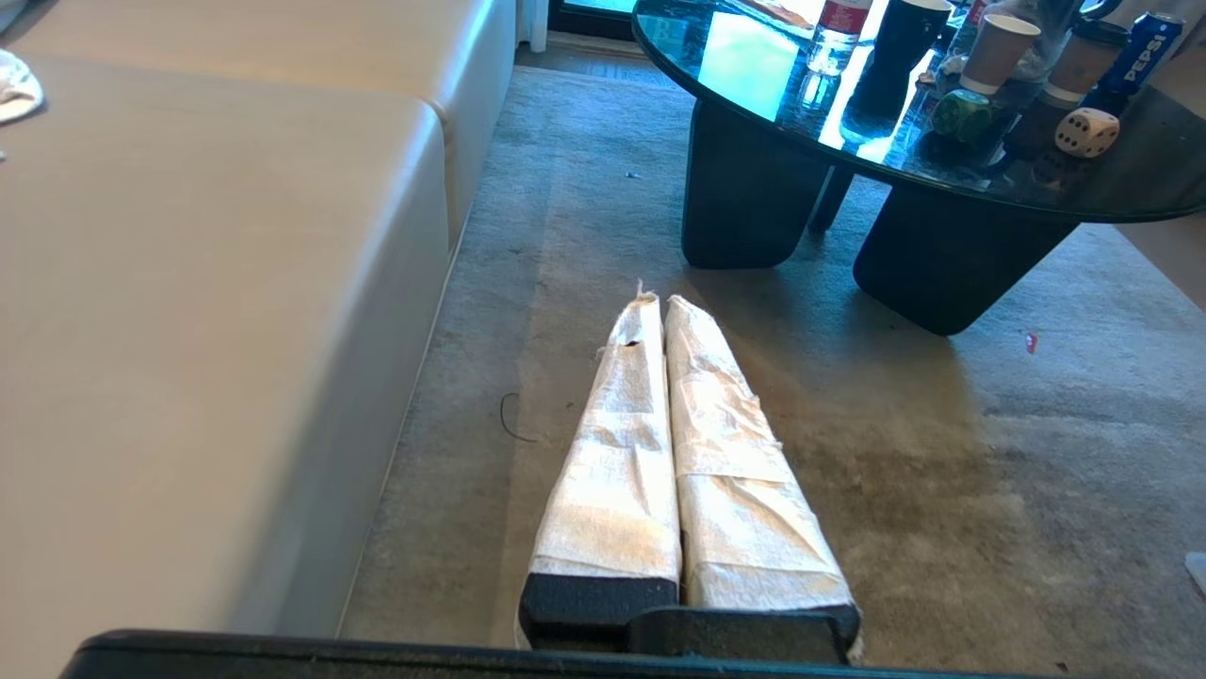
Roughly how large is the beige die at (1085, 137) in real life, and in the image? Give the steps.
Physical span ≈ 6.0 cm
Edges: (1081, 156), (1092, 109)
Span in pixels = √((1092 − 1081)² + (156 − 109)²) = 48 px
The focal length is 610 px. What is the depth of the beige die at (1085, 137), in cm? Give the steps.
Depth = focal length × physical span ÷ span in pixels = 610 × 6.0 ÷ 48 = 76.2 cm
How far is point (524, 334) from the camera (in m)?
1.067
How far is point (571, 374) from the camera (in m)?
1.013
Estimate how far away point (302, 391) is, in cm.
39.9
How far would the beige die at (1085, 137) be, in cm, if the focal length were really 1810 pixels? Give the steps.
Depth = focal length × physical span ÷ span in pixels = 1810 × 6.0 ÷ 48 = 226.2 cm
